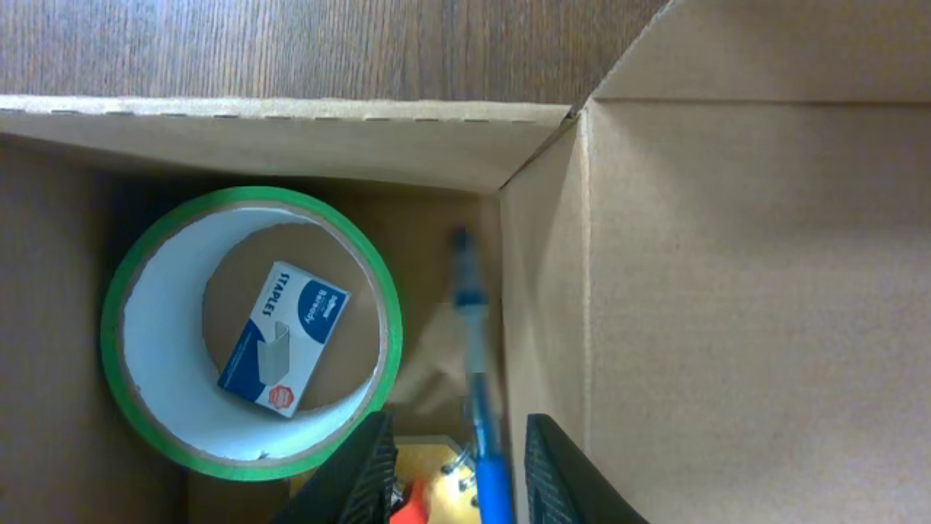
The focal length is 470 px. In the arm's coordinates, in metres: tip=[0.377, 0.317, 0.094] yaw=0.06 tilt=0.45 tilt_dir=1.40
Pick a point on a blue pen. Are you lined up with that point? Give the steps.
Blue pen: pixel (470, 300)
Going straight down, the gripper lands at: (436, 348)
Offset right in the image ≈ 0.014 m
Offset up in the image ≈ 0.020 m
Image right, in the arm's axes = (cos(yaw), sin(yaw)) = (cos(0.06), sin(0.06)) = (0.998, 0.060)
Image up, in the arm's axes = (-sin(yaw), cos(yaw)) = (-0.060, 0.998)
Move = offset right · image right + offset up · image up = 0.014 · (0.998, 0.060) + 0.020 · (-0.060, 0.998) = (0.013, 0.021) m
New position = tip + move = (0.377, 0.317) + (0.013, 0.021) = (0.390, 0.338) m
Length of the move = √(0.013² + 0.021²) = 0.025 m
Lined up (within 0.02 m)? 0.025 ≥ 0.02, so no
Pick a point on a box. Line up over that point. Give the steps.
Box: pixel (298, 307)
Going straight down, the gripper lands at: (436, 348)
Offset right in the image ≈ -0.052 m
Offset up in the image ≈ 0.018 m
Image right, in the arm's axes = (cos(yaw), sin(yaw)) = (cos(0.06), sin(0.06)) = (0.998, 0.060)
Image up, in the arm's axes = (-sin(yaw), cos(yaw)) = (-0.060, 0.998)
Move = offset right · image right + offset up · image up = -0.052 · (0.998, 0.060) + 0.018 · (-0.060, 0.998) = (-0.053, 0.015) m
New position = tip + move = (0.377, 0.317) + (-0.053, 0.015) = (0.324, 0.332) m
Length of the move = √((-0.053)² + 0.015²) = 0.055 m
Already lined up (within 0.02 m)? 0.055 ≥ 0.02, so no
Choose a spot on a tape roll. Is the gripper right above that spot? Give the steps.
Tape roll: pixel (237, 443)
Going straight down, the gripper lands at: (436, 348)
Offset right in the image ≈ -0.066 m
Offset up in the image ≈ -0.023 m
Image right, in the arm's axes = (cos(yaw), sin(yaw)) = (cos(0.06), sin(0.06)) = (0.998, 0.060)
Image up, in the arm's axes = (-sin(yaw), cos(yaw)) = (-0.060, 0.998)
Move = offset right · image right + offset up · image up = -0.066 · (0.998, 0.060) + (-0.023) · (-0.060, 0.998) = (-0.064, -0.027) m
New position = tip + move = (0.377, 0.317) + (-0.064, -0.027) = (0.313, 0.290) m
Length of the move = √((-0.064)² + (-0.027)²) = 0.069 m
Lined up (within 0.02 m)? 0.069 ≥ 0.02, so no
